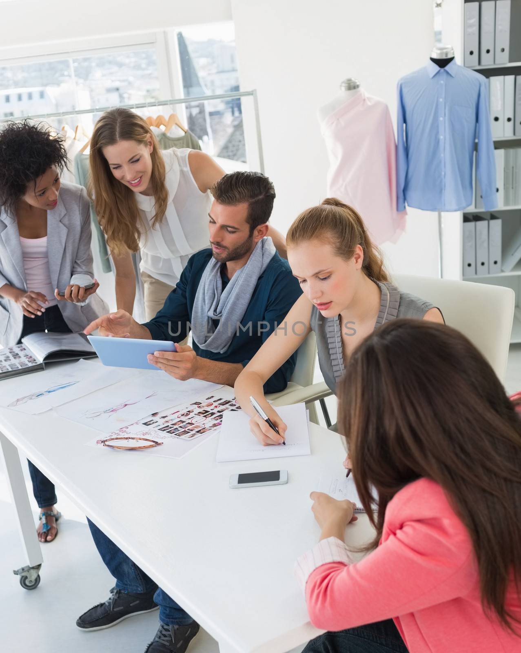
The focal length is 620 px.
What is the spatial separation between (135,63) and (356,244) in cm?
308

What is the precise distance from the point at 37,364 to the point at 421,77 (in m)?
2.37

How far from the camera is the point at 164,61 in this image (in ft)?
13.1

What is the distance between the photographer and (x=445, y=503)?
765mm

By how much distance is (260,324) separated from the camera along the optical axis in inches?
76.0

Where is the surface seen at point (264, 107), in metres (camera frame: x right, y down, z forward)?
(0.03, -1.41, 3.97)

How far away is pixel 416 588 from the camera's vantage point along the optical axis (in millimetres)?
764

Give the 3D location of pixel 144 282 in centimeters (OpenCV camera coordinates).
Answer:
(-51, -19, 270)

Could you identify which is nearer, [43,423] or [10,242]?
[43,423]

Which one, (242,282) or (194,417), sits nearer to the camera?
(194,417)

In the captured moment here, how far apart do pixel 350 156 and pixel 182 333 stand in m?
1.55

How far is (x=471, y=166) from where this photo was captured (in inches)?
126

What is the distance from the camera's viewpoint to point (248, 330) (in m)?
1.96

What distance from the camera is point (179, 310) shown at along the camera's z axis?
214 centimetres

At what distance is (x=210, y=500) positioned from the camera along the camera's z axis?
46.1 inches

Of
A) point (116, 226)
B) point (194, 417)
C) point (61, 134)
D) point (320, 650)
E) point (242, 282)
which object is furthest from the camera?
point (61, 134)

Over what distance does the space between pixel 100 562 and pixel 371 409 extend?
166cm

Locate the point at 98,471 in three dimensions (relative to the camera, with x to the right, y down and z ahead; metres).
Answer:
(-0.34, 0.31, 1.31)

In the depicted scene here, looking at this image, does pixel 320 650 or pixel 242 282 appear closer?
pixel 320 650

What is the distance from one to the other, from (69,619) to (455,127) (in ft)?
8.94

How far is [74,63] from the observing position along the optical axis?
399cm

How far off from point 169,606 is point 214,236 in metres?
1.04

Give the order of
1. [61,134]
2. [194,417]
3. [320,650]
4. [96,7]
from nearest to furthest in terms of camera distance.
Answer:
[320,650]
[194,417]
[61,134]
[96,7]
